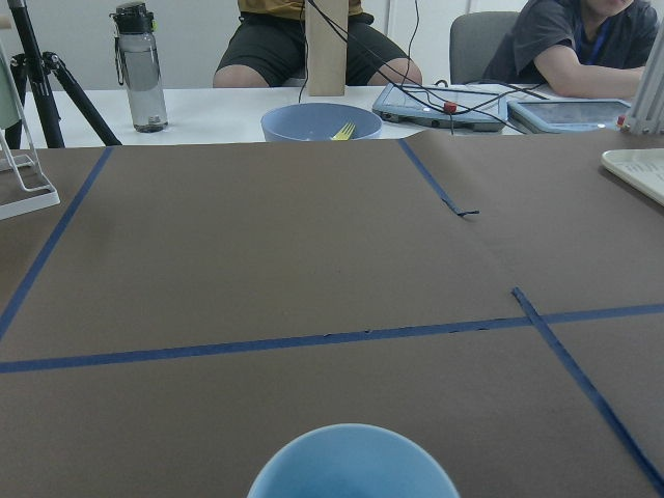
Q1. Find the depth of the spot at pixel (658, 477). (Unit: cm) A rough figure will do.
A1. 27 cm.

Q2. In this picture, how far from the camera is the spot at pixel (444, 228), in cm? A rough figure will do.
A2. 49 cm.

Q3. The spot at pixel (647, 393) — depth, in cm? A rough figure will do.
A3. 32 cm.

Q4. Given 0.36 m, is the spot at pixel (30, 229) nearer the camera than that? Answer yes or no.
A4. No.

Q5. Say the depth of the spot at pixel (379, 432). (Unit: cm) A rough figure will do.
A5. 21 cm.

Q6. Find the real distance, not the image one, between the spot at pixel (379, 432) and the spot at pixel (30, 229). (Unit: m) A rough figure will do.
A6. 0.41 m.

